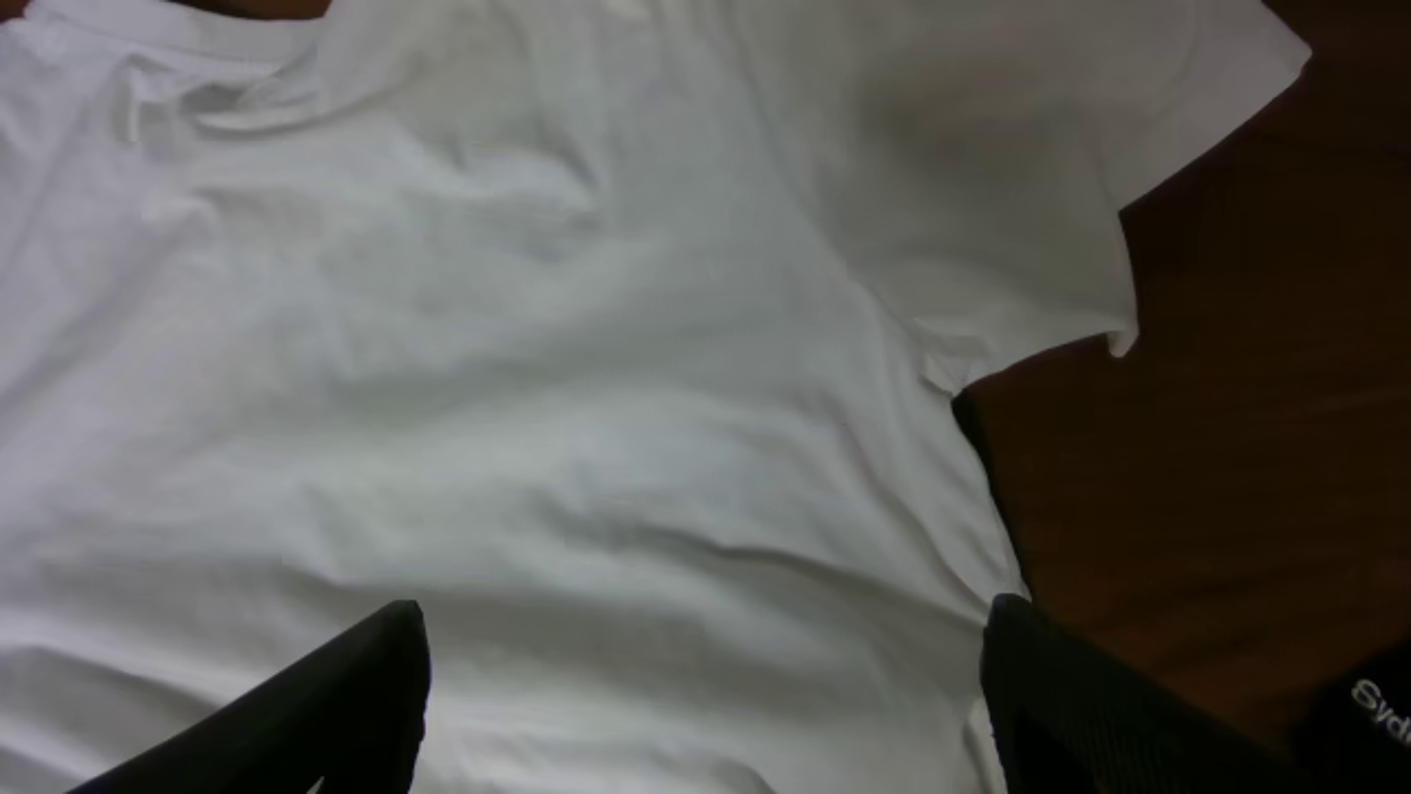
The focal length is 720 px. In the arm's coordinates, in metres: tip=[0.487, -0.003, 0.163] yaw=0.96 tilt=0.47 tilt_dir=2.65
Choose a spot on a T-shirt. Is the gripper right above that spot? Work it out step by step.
T-shirt: pixel (572, 378)
Going straight down, the gripper lands at: (729, 506)
Offset right in the image: about -0.059 m
Offset up in the image: about 0.048 m
Image right, in the arm's axes = (cos(yaw), sin(yaw)) = (cos(0.96), sin(0.96)) = (0.574, 0.819)
Image up, in the arm's axes = (-sin(yaw), cos(yaw)) = (-0.819, 0.574)
Move = offset right * image right + offset up * image up = -0.059 * (0.574, 0.819) + 0.048 * (-0.819, 0.574) = (-0.073, -0.021) m
Goal = tip + move = (0.487, -0.003) + (-0.073, -0.021) = (0.414, -0.024) m
Length of the move = sqrt((-0.073)^2 + (-0.021)^2) = 0.076 m
Lined up (within 0.02 m)? 0.076 >= 0.02, so no
